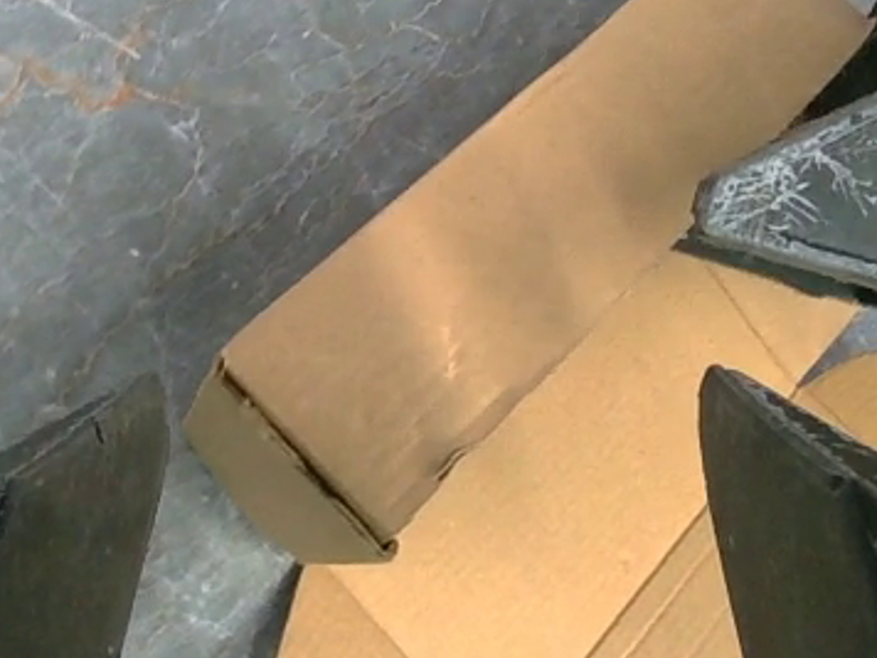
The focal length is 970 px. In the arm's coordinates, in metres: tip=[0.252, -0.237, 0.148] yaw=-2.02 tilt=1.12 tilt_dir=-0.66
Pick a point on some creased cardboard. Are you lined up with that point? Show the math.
Creased cardboard: at (410, 343)
Where the gripper would land if lowered vertically: (343, 414)
Offset right in the picture ≈ 0.014 m
Offset up in the picture ≈ 0.015 m
Picture right, in the arm's axes = (cos(yaw), sin(yaw)) = (cos(-2.02), sin(-2.02)) = (-0.434, -0.901)
Picture up, in the arm's axes = (-sin(yaw), cos(yaw)) = (0.901, -0.434)
Move = offset right · picture right + offset up · picture up = 0.014 · (-0.434, -0.901) + 0.015 · (0.901, -0.434) = (0.007, -0.019) m
New position = tip + move = (0.252, -0.237) + (0.007, -0.019) = (0.259, -0.256) m
Distance to move = √(0.007² + (-0.019)²) = 0.02025 m
Lined up (within 0.02 m)? 0.02025 ≥ 0.02, so no
